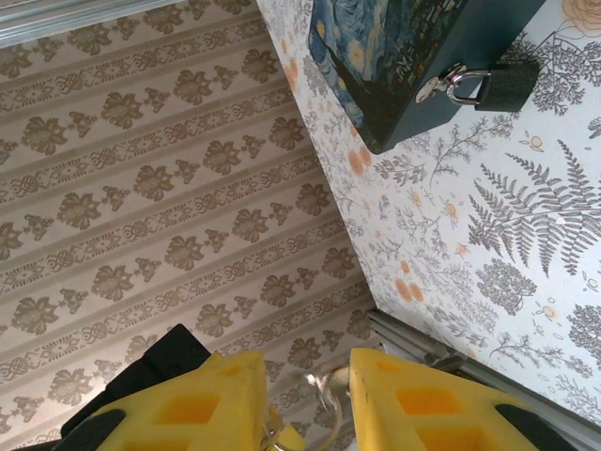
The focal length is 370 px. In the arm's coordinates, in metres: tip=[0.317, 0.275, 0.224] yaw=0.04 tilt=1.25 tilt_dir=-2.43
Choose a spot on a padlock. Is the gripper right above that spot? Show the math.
Padlock: pixel (508, 85)
Going straight down, the gripper lands: right of the picture
Offset right in the picture ≈ -0.104 m
Offset up in the picture ≈ -0.057 m
Picture right, in the arm's axes = (cos(yaw), sin(yaw)) = (cos(0.04), sin(0.04)) = (0.999, 0.040)
Picture up, in the arm's axes = (-sin(yaw), cos(yaw)) = (-0.040, 0.999)
Move = offset right × picture right + offset up × picture up = -0.104 × (0.999, 0.040) + (-0.057) × (-0.040, 0.999) = (-0.102, -0.061) m
Goal = tip + move = (0.317, 0.275) + (-0.102, -0.061) = (0.215, 0.214) m
Distance to move = √((-0.102)² + (-0.061)²) = 0.119 m
Lined up (within 0.02 m)? 0.119 ≥ 0.02, so no
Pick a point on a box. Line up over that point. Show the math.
Box: pixel (404, 56)
Going straight down, the gripper lands: right of the picture
Offset right in the picture ≈ -0.142 m
Offset up in the picture ≈ -0.044 m
Picture right, in the arm's axes = (cos(yaw), sin(yaw)) = (cos(0.04), sin(0.04)) = (0.999, 0.040)
Picture up, in the arm's axes = (-sin(yaw), cos(yaw)) = (-0.040, 0.999)
Move = offset right × picture right + offset up × picture up = -0.142 × (0.999, 0.040) + (-0.044) × (-0.040, 0.999) = (-0.140, -0.050) m
Goal = tip + move = (0.317, 0.275) + (-0.140, -0.050) = (0.177, 0.225) m
Distance to move = √((-0.140)² + (-0.050)²) = 0.149 m
Lined up already (within 0.02 m)? 0.149 ≥ 0.02, so no
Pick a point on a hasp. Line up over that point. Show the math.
Hasp: pixel (441, 86)
Going straight down, the gripper lands: right of the picture
Offset right in the picture ≈ -0.128 m
Offset up in the picture ≈ -0.065 m
Picture right, in the arm's axes = (cos(yaw), sin(yaw)) = (cos(0.04), sin(0.04)) = (0.999, 0.040)
Picture up, in the arm's axes = (-sin(yaw), cos(yaw)) = (-0.040, 0.999)
Move = offset right × picture right + offset up × picture up = -0.128 × (0.999, 0.040) + (-0.065) × (-0.040, 0.999) = (-0.125, -0.070) m
Goal = tip + move = (0.317, 0.275) + (-0.125, -0.070) = (0.192, 0.205) m
Distance to move = √((-0.125)² + (-0.070)²) = 0.143 m
Lined up already (within 0.02 m)? 0.143 ≥ 0.02, so no
